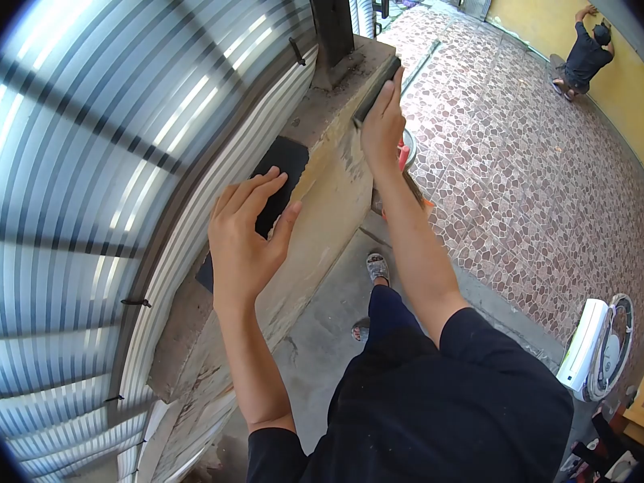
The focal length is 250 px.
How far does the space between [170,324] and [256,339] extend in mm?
151

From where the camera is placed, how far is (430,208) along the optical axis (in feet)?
4.664

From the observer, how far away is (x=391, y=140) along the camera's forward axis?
34.3cm

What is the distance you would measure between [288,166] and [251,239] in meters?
0.110

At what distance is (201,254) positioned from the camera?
0.314 metres

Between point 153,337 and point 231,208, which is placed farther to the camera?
point 153,337

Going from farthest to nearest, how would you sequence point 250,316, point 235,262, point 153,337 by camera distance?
point 153,337
point 250,316
point 235,262

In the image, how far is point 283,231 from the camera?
28.0 centimetres

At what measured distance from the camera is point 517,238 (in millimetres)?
1264

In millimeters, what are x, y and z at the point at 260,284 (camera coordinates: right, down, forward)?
(-69, 48, 268)

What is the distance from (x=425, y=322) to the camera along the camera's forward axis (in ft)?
1.192

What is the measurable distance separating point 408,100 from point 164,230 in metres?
1.840

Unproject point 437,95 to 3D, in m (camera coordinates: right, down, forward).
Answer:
(0.871, -1.115, 1.501)

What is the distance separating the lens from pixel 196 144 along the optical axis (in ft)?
0.663

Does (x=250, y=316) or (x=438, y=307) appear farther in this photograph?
(x=438, y=307)

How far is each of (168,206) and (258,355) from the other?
8.34 inches

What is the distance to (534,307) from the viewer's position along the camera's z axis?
117.7 cm

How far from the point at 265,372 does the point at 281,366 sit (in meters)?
1.240

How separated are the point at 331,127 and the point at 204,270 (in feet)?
0.841

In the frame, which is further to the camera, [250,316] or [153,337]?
[153,337]

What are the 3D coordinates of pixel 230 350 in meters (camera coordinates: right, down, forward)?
(-0.119, 0.141, 0.285)

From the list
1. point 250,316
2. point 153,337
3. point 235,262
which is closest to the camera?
point 235,262

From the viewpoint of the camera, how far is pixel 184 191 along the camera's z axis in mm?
227
